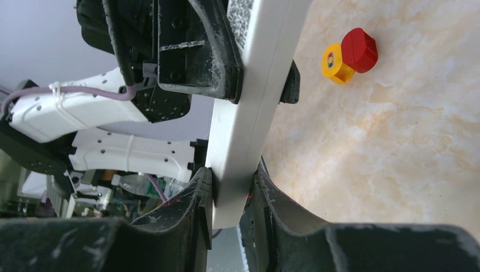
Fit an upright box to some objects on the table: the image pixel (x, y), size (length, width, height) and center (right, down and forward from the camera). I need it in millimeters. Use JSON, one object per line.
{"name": "red plastic cap", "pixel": [359, 50], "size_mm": [55, 41, 33], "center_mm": [184, -126, 366]}

